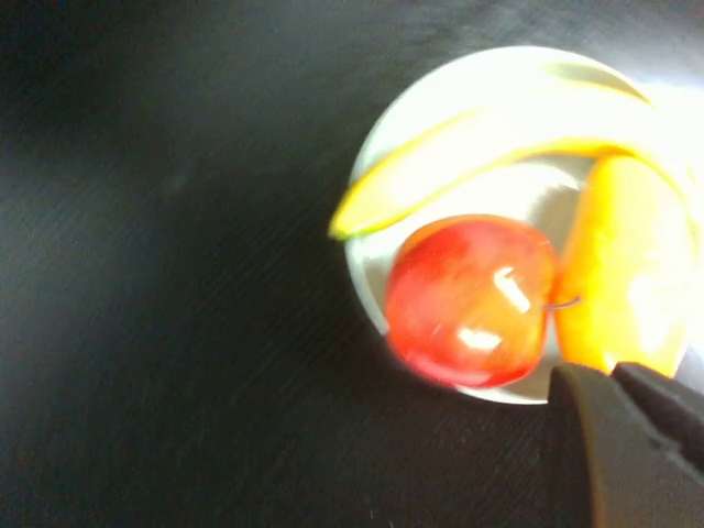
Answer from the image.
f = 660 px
<question>If I'm facing the camera, should I look to my right or left of the mango to find the apple?</question>
<answer>right</answer>
<question>Scanning sideways across the image, starting from which edge, left or right, would the apple turn up sooner?</question>
<answer>right</answer>
<question>If the mango is dragged toward the banana, which side of the mango trails, left or right?</question>
<answer>right</answer>
